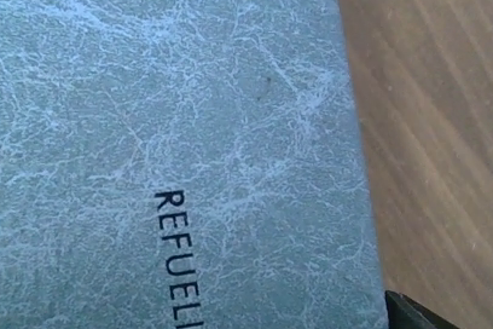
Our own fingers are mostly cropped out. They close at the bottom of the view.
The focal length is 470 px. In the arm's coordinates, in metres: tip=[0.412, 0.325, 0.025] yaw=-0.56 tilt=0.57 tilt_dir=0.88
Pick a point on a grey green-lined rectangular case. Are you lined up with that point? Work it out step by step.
Grey green-lined rectangular case: pixel (174, 267)
Going straight down, the gripper lands at: (198, 323)
Offset right in the image ≈ -0.006 m
Offset up in the image ≈ 0.014 m
Image right, in the arm's axes = (cos(yaw), sin(yaw)) = (cos(-0.56), sin(-0.56)) = (0.847, -0.531)
Image up, in the arm's axes = (-sin(yaw), cos(yaw)) = (0.531, 0.847)
Move = offset right × image right + offset up × image up = -0.006 × (0.847, -0.531) + 0.014 × (0.531, 0.847) = (0.002, 0.015) m
New position = tip + move = (0.412, 0.325) + (0.002, 0.015) = (0.414, 0.340) m
Distance to move = √(0.002² + 0.015²) = 0.015 m
Lined up (within 0.02 m)? 0.015 < 0.02, so yes
